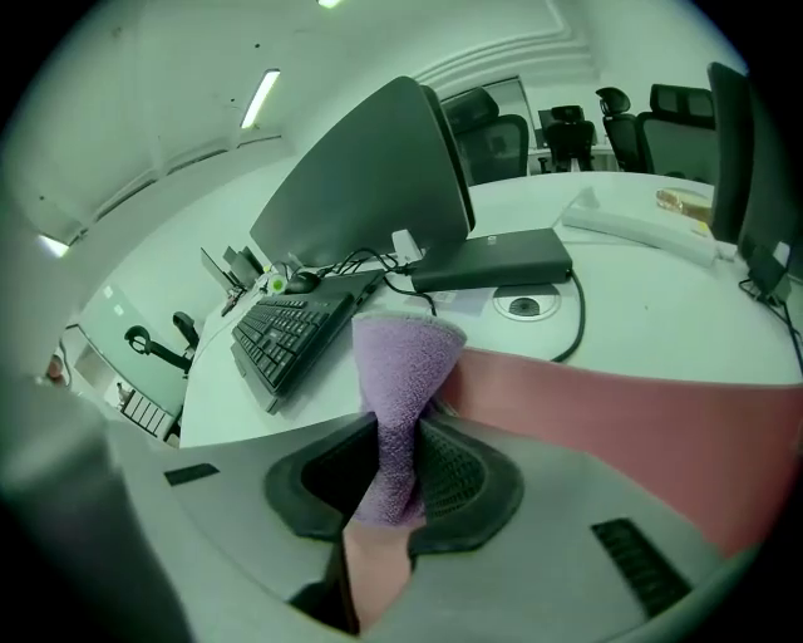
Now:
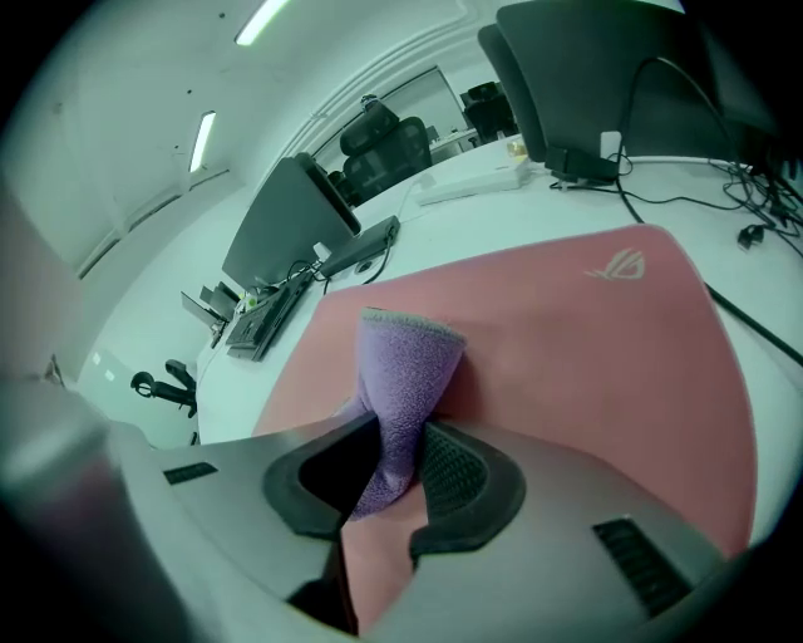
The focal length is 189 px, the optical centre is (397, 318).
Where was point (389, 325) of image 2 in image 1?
moved
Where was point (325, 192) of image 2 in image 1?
[450, 154]
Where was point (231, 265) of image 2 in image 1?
[261, 231]
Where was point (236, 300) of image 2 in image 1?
[259, 272]
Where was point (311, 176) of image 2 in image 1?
[438, 122]
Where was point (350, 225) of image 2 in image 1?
[468, 215]
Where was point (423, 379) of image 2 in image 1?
moved
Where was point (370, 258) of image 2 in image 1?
[522, 290]
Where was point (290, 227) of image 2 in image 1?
[365, 195]
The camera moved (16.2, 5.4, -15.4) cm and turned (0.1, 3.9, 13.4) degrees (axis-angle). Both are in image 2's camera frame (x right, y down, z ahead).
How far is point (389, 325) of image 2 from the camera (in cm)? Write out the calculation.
In image 1: it moved, so can't triangulate
Depth ≈ 10.4 cm
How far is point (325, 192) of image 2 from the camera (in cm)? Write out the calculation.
In image 1: (450, 154)
Lens distortion: too large to triangulate
Depth ≈ 35.4 cm
